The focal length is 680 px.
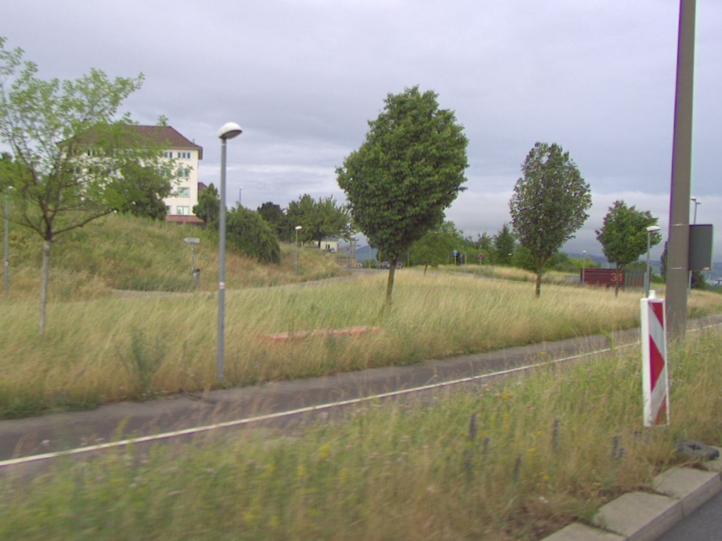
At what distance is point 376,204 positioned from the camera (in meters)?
21.3

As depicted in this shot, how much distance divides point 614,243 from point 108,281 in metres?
29.8

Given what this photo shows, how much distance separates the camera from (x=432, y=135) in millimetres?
21154

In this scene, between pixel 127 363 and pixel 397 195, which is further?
pixel 397 195

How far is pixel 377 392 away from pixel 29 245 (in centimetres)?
2705

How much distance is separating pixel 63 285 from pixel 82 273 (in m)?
2.79

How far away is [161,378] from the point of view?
9.93m

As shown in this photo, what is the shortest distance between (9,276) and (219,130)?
18.2 metres

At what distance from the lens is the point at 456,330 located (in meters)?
18.1

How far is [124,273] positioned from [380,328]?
22962 millimetres

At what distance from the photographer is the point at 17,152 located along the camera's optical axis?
458 inches

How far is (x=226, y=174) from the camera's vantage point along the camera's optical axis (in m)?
10.9

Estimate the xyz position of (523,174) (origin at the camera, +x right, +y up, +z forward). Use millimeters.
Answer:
(7304, 4234, 33229)

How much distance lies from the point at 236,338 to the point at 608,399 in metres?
6.67

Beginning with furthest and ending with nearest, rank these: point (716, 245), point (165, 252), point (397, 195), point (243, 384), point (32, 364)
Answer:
point (165, 252)
point (397, 195)
point (716, 245)
point (243, 384)
point (32, 364)

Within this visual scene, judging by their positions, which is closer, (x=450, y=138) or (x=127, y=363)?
(x=127, y=363)

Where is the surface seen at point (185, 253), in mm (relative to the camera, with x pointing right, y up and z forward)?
(-10932, 1031, 41288)

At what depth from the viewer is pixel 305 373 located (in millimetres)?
12116

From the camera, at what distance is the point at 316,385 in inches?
450

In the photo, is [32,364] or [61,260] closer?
[32,364]

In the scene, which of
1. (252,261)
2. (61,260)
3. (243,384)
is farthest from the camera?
(252,261)

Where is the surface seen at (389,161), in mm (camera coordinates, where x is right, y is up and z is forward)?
(808, 3161, 21114)

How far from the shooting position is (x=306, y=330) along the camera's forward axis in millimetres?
14541
